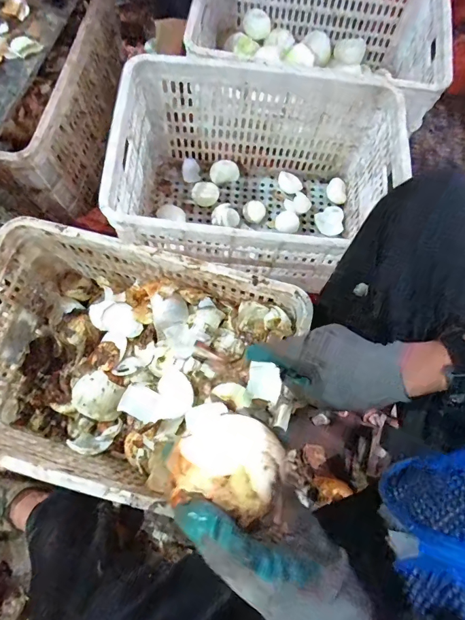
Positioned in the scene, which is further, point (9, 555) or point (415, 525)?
point (9, 555)

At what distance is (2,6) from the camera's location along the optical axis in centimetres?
73.7

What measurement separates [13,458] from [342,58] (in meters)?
1.199

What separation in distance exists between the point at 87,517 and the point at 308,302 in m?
0.456

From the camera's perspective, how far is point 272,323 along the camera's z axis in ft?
2.099

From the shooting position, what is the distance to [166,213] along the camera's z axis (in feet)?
2.958

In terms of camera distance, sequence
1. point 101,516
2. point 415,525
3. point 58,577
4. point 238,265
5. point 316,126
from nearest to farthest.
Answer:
point 415,525, point 58,577, point 101,516, point 238,265, point 316,126

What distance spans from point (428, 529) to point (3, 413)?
0.728 meters

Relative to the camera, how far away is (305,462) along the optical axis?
77.9 centimetres

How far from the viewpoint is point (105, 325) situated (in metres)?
0.671

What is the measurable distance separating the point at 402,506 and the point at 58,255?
26.57 inches

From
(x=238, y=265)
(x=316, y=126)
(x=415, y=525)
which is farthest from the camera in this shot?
(x=316, y=126)

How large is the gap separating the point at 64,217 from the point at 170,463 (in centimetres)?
71.3

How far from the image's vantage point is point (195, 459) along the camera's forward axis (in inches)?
11.69

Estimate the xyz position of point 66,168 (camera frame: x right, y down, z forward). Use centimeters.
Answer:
(-35.1, -29.8, 79.9)

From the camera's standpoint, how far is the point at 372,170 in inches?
31.74

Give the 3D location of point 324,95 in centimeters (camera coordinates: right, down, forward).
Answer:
(19.1, -44.4, 78.3)

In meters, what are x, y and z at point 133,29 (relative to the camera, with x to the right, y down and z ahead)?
(-0.307, -0.869, 1.172)

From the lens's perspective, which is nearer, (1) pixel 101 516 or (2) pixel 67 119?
(1) pixel 101 516

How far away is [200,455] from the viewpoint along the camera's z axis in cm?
30.0

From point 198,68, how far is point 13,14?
382 millimetres

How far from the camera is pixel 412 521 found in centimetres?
34.8

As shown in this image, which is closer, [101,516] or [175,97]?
[101,516]
